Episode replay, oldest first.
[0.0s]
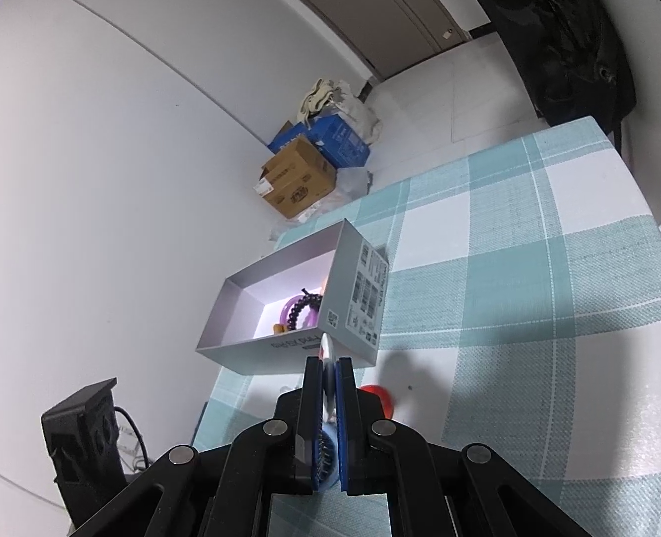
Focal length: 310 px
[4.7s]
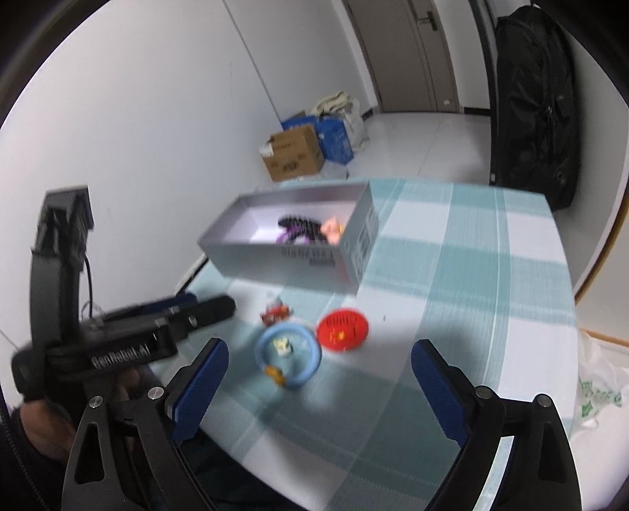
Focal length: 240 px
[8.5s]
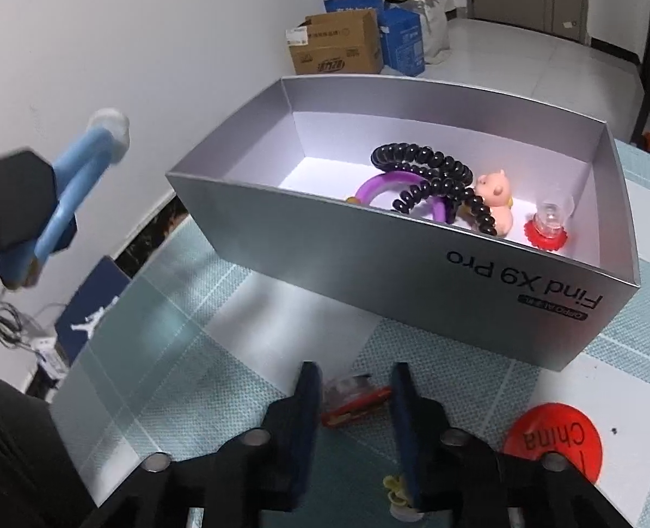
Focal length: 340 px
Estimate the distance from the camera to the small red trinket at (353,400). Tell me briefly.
10.7 cm.

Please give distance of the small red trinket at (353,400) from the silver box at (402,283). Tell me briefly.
Somewhere around 4.3 cm.

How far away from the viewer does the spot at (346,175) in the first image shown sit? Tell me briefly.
Estimated at 122.4 cm.

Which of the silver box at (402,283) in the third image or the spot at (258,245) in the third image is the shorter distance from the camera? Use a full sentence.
The nearer one is the silver box at (402,283) in the third image.

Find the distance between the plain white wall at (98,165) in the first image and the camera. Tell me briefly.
About 80.2 cm.

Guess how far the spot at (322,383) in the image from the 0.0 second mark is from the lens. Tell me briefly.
About 10.0 cm.

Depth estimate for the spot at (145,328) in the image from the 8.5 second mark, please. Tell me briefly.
It's 16.7 cm away.

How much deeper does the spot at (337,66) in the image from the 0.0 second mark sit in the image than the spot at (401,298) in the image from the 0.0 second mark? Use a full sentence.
The spot at (337,66) in the image from the 0.0 second mark is farther by 171.3 cm.

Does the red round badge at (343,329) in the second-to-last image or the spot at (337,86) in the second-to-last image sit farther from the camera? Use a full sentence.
The spot at (337,86) in the second-to-last image is the more distant one.

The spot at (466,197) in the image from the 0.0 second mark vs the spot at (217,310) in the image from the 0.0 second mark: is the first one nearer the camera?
yes

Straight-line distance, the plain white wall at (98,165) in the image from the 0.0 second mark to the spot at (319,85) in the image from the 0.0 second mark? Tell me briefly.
103.2 cm

